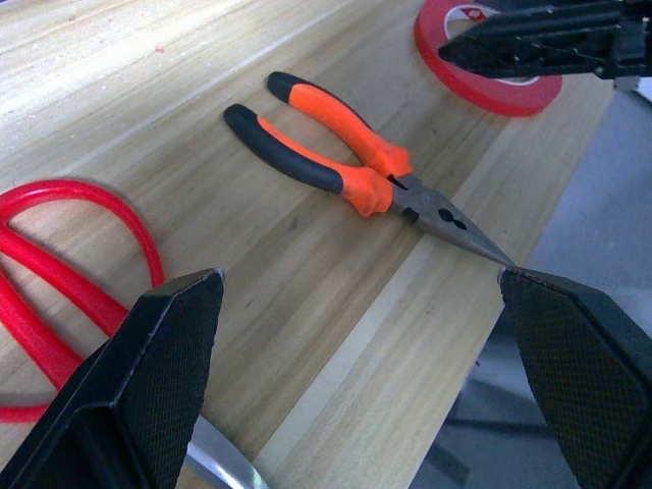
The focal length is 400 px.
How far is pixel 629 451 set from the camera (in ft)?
0.190

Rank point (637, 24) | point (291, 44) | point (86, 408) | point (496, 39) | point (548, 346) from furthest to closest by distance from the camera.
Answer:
1. point (291, 44)
2. point (496, 39)
3. point (637, 24)
4. point (548, 346)
5. point (86, 408)

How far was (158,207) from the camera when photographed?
18.4 centimetres

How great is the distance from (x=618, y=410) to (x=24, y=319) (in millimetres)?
171

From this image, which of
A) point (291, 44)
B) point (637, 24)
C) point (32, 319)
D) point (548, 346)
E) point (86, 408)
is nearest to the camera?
point (86, 408)

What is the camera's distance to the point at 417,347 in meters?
0.189

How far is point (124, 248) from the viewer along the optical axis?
0.169 metres

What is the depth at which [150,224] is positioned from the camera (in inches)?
7.00

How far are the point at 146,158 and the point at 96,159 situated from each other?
0.072ft

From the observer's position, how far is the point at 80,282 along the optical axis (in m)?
0.150

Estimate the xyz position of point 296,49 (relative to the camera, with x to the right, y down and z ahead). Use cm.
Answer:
(-1.9, -12.9, 25.9)

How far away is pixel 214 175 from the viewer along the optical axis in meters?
0.199

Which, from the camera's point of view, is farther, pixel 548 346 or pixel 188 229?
pixel 188 229

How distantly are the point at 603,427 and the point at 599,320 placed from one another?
0.056ft

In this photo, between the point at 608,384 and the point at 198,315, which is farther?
the point at 198,315

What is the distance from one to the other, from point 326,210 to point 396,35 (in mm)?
170

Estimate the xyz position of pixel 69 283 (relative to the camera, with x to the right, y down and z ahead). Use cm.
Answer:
(-9.6, 1.4, 14.9)

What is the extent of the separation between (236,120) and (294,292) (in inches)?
3.56

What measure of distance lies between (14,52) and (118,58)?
48 millimetres

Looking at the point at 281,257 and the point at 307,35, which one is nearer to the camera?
the point at 281,257

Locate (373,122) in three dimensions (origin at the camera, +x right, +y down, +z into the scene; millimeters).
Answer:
(29, -75, 243)

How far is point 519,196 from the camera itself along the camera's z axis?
0.824ft

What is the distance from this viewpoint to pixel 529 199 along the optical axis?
252 millimetres
